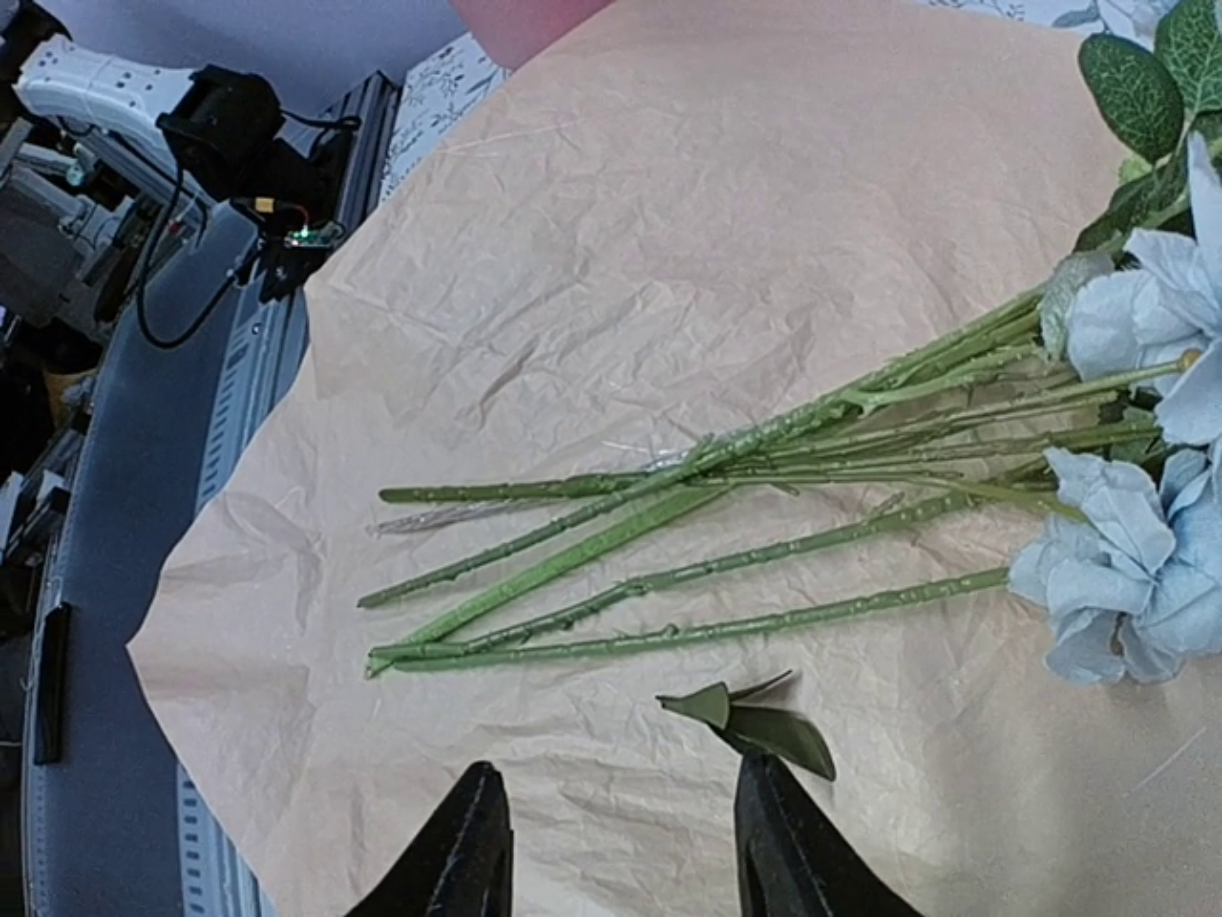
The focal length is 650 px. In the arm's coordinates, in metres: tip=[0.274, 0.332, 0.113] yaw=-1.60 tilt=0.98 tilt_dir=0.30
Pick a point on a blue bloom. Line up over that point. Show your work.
Blue bloom: at (1127, 581)
Spot straight below the gripper: (771, 768)
Offset right in the image ≈ 0.099 m
Offset up in the image ≈ 0.028 m
Image right, in the arm's axes = (cos(yaw), sin(yaw)) = (cos(-1.60), sin(-1.60)) = (-0.029, -1.000)
Image up, in the arm's axes = (-sin(yaw), cos(yaw)) = (1.000, -0.029)
Move = offset right × image right + offset up × image up = 0.099 × (-0.029, -1.000) + 0.028 × (1.000, -0.029) = (0.025, -0.100) m
Goal = tip + move = (0.274, 0.332) + (0.025, -0.100) = (0.299, 0.232) m
Length of the move = √(0.025² + (-0.100)²) = 0.103 m
Lined up already (within 0.02 m)? 0.103 ≥ 0.02, so no
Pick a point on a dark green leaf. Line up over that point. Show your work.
Dark green leaf: at (707, 705)
Spot straight below the gripper: (771, 768)
Offset right in the image ≈ -0.015 m
Offset up in the image ≈ 0.020 m
Image right, in the arm's axes = (cos(yaw), sin(yaw)) = (cos(-1.60), sin(-1.60)) = (-0.029, -1.000)
Image up, in the arm's axes = (-sin(yaw), cos(yaw)) = (1.000, -0.029)
Move = offset right × image right + offset up × image up = -0.015 × (-0.029, -1.000) + 0.020 × (1.000, -0.029) = (0.020, 0.014) m
Goal = tip + move = (0.274, 0.332) + (0.020, 0.014) = (0.294, 0.346) m
Length of the move = √(0.020² + 0.014²) = 0.024 m
Lined up already (within 0.02 m)? 0.024 ≥ 0.02, so no
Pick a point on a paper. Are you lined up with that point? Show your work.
Paper: at (718, 205)
Spot straight below the gripper: (771, 768)
Offset right in the image ≈ 0.006 m (as if seen from straight overhead; perspective puts the point's pixel left of the landing spot)
Offset up in the image ≈ 0.217 m
Image right, in the arm's axes = (cos(yaw), sin(yaw)) = (cos(-1.60), sin(-1.60)) = (-0.029, -1.000)
Image up, in the arm's axes = (-sin(yaw), cos(yaw)) = (1.000, -0.029)
Move = offset right × image right + offset up × image up = 0.006 × (-0.029, -1.000) + 0.217 × (1.000, -0.029) = (0.217, -0.012) m
Goal = tip + move = (0.274, 0.332) + (0.217, -0.012) = (0.491, 0.320) m
Length of the move = √(0.217² + (-0.012)²) = 0.217 m
Lined up (within 0.02 m)? 0.217 ≥ 0.02, so no
